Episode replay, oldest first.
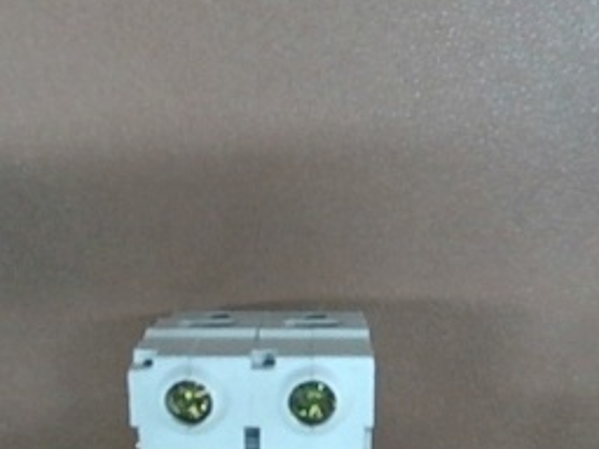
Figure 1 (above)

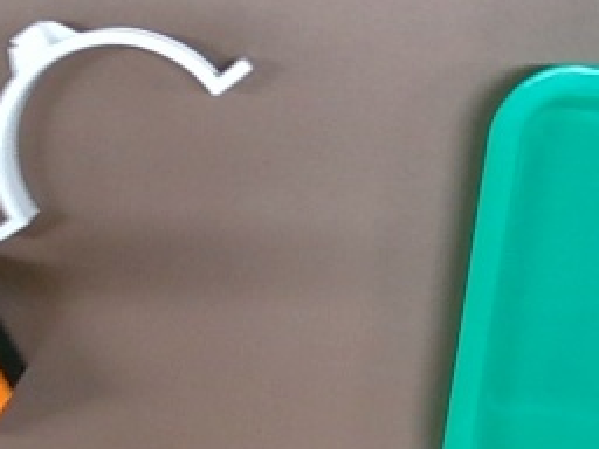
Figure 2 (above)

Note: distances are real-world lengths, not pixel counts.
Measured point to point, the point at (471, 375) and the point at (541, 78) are 0.149 meters apart.
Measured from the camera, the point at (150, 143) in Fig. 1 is 0.165 meters away.
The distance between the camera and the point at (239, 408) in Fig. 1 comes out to 0.125 meters.
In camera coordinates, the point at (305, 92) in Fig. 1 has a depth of 0.163 meters.
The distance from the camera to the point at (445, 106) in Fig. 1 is 0.163 meters.
